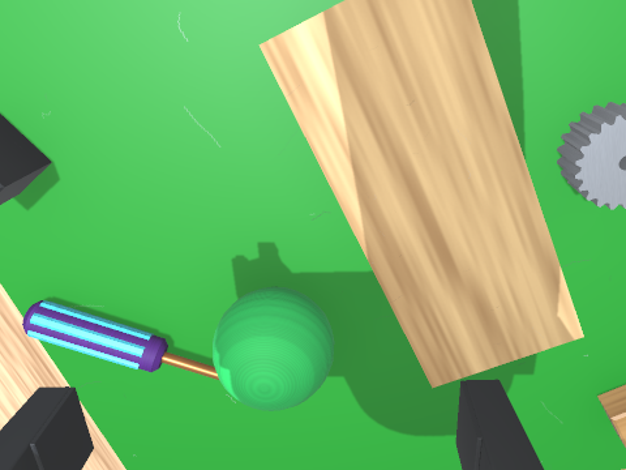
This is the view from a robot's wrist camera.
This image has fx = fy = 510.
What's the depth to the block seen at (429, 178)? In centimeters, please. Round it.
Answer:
17 centimeters
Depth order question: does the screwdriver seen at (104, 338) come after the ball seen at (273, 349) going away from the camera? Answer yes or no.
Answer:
Yes
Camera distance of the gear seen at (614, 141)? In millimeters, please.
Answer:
213 millimeters
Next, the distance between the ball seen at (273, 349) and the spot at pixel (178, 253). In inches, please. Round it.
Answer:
3 inches
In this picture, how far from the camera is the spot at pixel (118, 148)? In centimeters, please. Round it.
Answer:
26 centimeters
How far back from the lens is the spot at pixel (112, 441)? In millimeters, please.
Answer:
344 millimeters
